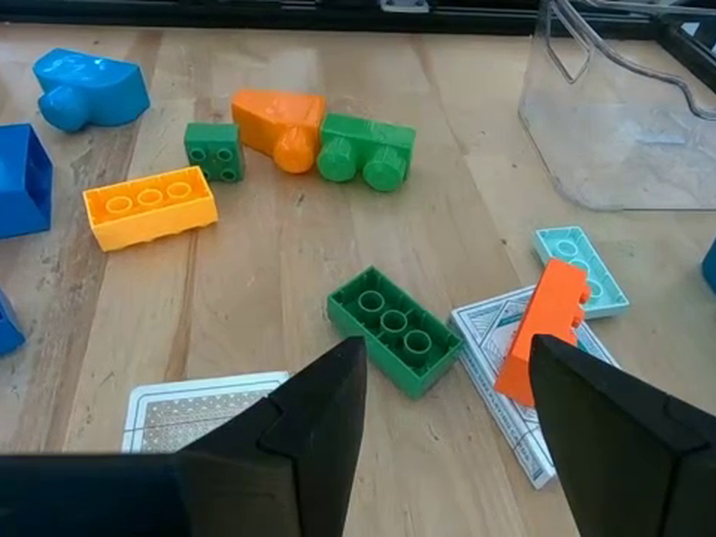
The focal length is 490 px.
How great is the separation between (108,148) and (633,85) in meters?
0.338

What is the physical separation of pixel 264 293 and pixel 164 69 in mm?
257

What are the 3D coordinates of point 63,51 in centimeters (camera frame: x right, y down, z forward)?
(-20.7, -15.4, 35.9)

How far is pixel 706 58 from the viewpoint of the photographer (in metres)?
0.472

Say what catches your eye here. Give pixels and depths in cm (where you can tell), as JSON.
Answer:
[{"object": "small teal card", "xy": [585, 263]}, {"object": "yellow-orange brick", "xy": [149, 208], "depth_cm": 27.8}, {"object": "orange brick", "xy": [545, 325]}, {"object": "dark green brick", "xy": [394, 328], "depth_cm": 24.0}, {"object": "white picture card", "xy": [482, 354], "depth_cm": 22.8}]

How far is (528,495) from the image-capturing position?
20.3cm

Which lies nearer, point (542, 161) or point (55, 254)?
point (55, 254)

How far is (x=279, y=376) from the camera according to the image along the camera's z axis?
0.218 metres

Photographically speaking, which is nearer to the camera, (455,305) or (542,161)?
(455,305)

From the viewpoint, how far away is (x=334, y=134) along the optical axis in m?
0.320

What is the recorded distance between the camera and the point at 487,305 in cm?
24.8

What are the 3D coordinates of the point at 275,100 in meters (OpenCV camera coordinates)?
(-0.056, -0.116, 0.338)

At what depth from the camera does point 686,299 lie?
280 mm

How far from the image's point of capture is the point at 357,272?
283 millimetres

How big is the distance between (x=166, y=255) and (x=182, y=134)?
0.117 meters

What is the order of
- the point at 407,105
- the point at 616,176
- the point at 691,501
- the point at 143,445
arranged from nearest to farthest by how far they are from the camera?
the point at 691,501, the point at 143,445, the point at 616,176, the point at 407,105

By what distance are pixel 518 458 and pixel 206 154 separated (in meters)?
0.249

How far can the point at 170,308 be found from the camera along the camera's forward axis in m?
0.260
